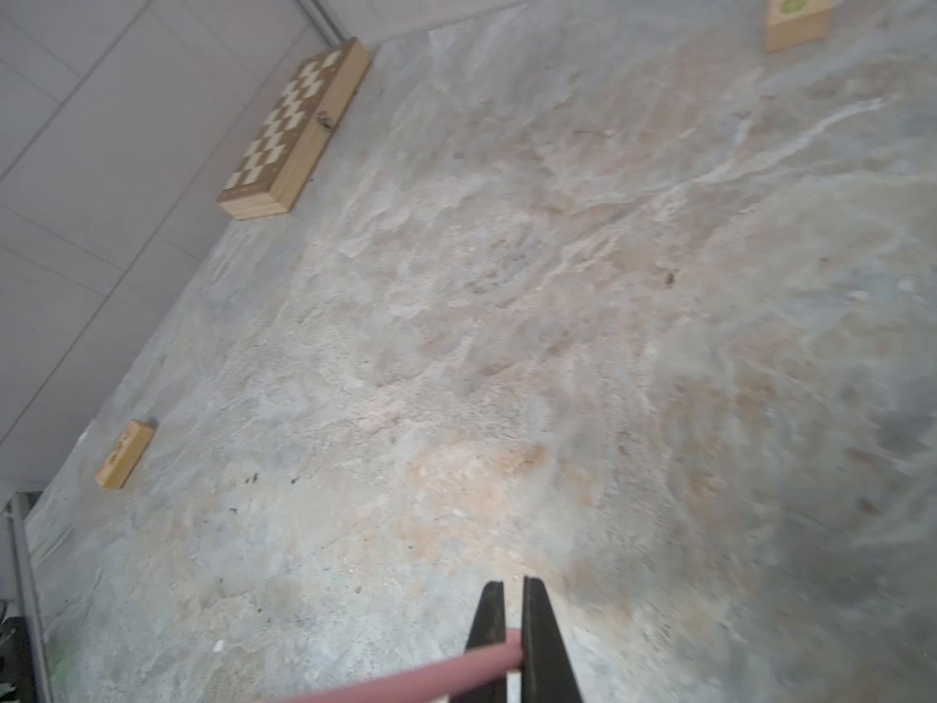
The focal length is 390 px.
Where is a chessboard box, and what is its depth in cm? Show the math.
Pixel: (267, 181)
Opposite edges: (244, 219), (353, 38)
Size in pixels = sqrt((353 - 244)^2 + (219 - 38)^2) = 211 px
Real size: about 25.9 cm
Distance = focal length * real size / size in pixels = 390 * 25.9 / 211 = 47.9 cm
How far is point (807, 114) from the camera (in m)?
0.214
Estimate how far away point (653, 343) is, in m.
0.203
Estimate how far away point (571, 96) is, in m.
0.311
